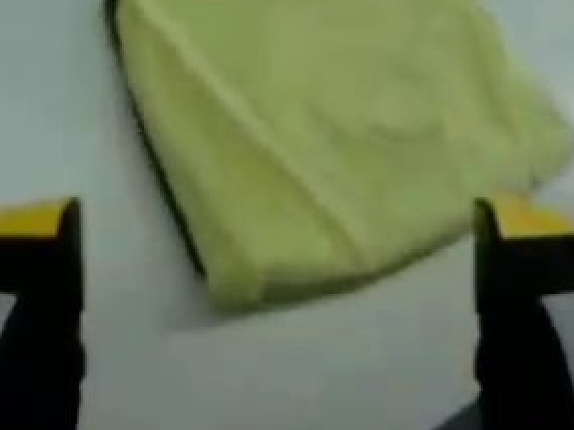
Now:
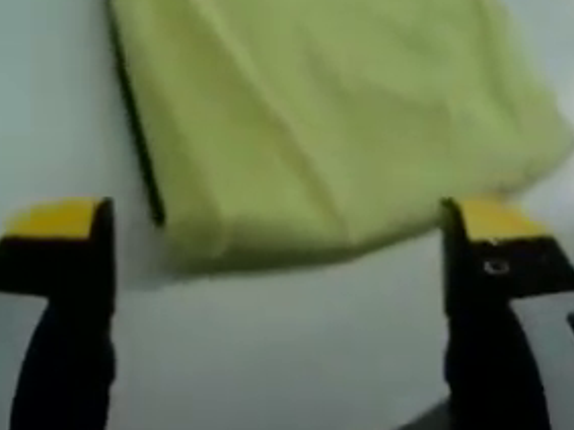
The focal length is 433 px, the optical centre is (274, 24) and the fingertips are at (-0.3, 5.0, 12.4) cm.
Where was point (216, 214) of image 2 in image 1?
[249, 264]
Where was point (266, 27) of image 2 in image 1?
[270, 89]
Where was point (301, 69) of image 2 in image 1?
[306, 122]
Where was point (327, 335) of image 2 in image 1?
[356, 354]
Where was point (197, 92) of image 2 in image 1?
[217, 159]
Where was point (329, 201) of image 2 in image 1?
[347, 238]
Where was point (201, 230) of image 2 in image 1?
[238, 280]
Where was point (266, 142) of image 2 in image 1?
[285, 195]
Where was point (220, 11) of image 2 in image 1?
[227, 82]
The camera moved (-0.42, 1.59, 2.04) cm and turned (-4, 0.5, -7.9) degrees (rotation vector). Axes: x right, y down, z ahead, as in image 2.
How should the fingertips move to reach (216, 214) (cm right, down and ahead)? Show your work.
Same point in image 1: (249, 264)
Lens distortion: too large to triangulate
Estimated depth ≈ 13.4 cm
Right of the camera ≈ -1.9 cm
Down from the camera ≈ 6.3 cm
Offset = (right, down, depth) − fingertips = (-1.9, 6.3, 13.4) − (-0.3, 5.0, 12.4) = (-1.6, 1.3, 1.0) cm
Between the fingers? maybe
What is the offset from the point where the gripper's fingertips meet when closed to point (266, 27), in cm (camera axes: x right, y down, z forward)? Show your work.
Same point in image 1: (270, 89)
Lens distortion: small
Corrected for the turn = (270, 89) rotated by (4, -0.5, 7.9) degrees = (260, 57)
Parallax in y = 57 − 27 = 30 px
Pixels from centre = 57 − 24 = 33 px
Depth = (focal length × move down − pixels from centre × move ahead) ÷ parallax = (433 × 1.59 − 33 × 2.04) ÷ 30 = (688.47 − 67.32) ÷ 30 = 621.15 ÷ 30 = 20.7 cm
Right of the camera = (x − centre x) × depth ÷ focal length = (266 − 274) × 20.7 ÷ 433 = -0.4 cm
Down from the camera = (y − centre y) × depth ÷ focal length = (27 − 24) × 20.7 ÷ 433 = 0.1 cm
Offset = (right, down, depth) − fingertips = (-0.4, 0.1, 20.7) − (-0.3, 5.0, 12.4) = (-0.1, -4.9, 8.3) cm
Between the fingers? no
